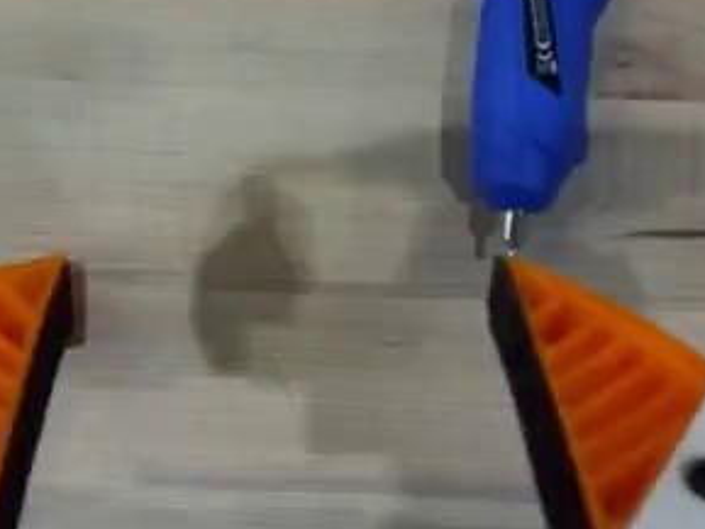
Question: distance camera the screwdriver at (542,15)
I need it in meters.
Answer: Around 0.359 meters

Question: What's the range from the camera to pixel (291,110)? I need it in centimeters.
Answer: Around 39.9 centimeters

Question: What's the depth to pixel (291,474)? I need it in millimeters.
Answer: Around 409 millimeters

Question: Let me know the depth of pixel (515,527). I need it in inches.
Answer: Around 16.4 inches

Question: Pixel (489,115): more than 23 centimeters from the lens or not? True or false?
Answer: True

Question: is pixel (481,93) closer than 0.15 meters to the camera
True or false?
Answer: False

